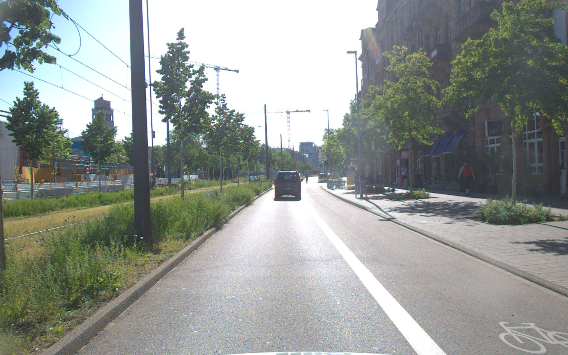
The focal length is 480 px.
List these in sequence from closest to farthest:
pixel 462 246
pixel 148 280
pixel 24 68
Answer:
pixel 24 68 < pixel 148 280 < pixel 462 246

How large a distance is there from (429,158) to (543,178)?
16.9 meters

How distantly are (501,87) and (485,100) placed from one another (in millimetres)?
625

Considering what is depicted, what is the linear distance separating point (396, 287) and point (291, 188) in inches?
967

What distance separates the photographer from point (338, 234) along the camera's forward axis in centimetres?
1250

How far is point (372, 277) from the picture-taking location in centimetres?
721

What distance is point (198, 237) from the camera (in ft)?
36.9

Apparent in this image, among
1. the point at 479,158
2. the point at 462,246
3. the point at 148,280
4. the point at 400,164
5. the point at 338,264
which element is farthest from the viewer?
the point at 400,164

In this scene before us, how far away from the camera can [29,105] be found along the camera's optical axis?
80.8 feet

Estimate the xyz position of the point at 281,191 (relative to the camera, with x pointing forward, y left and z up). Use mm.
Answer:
(31221, 443, -1067)

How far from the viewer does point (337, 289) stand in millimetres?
6520

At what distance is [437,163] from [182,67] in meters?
25.5

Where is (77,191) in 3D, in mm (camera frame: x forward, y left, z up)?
(32650, 14465, -1108)

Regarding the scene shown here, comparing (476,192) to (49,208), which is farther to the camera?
(476,192)

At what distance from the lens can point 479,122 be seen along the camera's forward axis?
2727 centimetres

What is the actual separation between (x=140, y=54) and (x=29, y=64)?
15.2 feet

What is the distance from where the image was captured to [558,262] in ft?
25.5

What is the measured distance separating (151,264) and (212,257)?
142cm

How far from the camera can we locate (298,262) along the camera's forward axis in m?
8.51

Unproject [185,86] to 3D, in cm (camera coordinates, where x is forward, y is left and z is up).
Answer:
(1539, 332, 272)

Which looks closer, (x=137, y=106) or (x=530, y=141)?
(x=137, y=106)

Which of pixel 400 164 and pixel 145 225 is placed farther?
pixel 400 164

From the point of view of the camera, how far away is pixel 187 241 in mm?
10516
